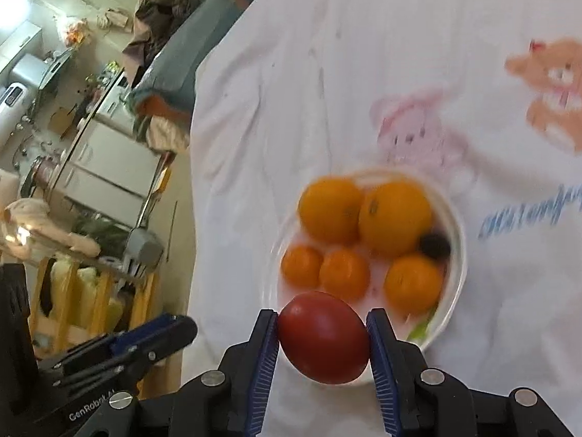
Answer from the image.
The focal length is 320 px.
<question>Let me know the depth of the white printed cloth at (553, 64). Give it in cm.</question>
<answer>20.5</answer>
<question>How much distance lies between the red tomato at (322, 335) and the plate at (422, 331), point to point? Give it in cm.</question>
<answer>13.5</answer>
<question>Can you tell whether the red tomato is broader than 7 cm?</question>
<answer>no</answer>
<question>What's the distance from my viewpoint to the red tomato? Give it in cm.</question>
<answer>10.5</answer>
